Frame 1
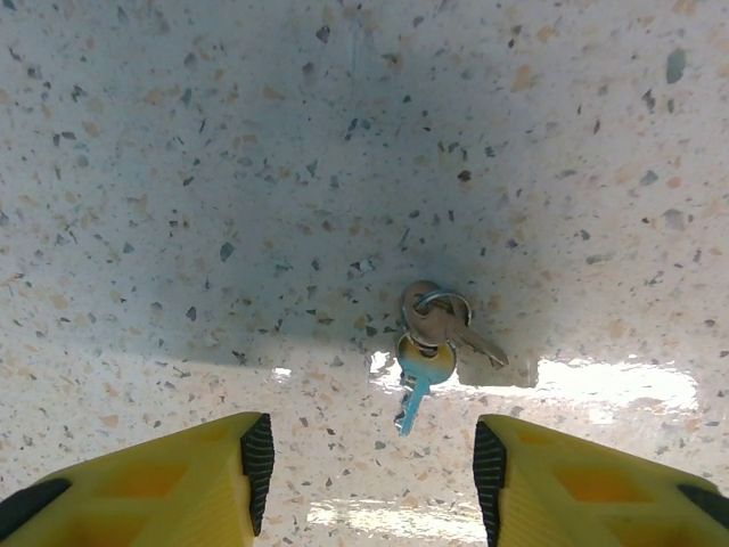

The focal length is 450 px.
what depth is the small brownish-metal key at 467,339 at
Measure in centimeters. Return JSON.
{"result_cm": 9.8}
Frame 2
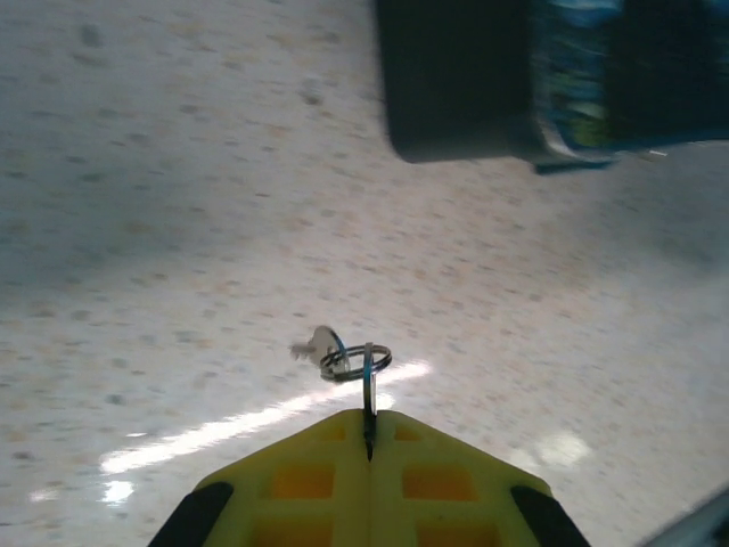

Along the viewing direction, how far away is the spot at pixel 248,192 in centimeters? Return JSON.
{"result_cm": 14.5}
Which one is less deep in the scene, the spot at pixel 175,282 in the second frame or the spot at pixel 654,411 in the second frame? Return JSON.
{"result": "spot at pixel 175,282 in the second frame"}
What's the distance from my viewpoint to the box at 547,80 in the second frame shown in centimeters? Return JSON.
{"result_cm": 9.6}
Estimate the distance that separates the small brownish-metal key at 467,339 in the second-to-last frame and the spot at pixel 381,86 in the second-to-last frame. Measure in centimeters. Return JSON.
{"result_cm": 5.6}
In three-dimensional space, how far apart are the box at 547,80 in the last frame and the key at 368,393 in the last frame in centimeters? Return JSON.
{"result_cm": 7.7}
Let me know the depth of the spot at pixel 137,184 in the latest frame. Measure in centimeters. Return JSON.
{"result_cm": 13.0}
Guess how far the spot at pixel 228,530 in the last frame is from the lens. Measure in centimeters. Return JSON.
{"result_cm": 5.3}
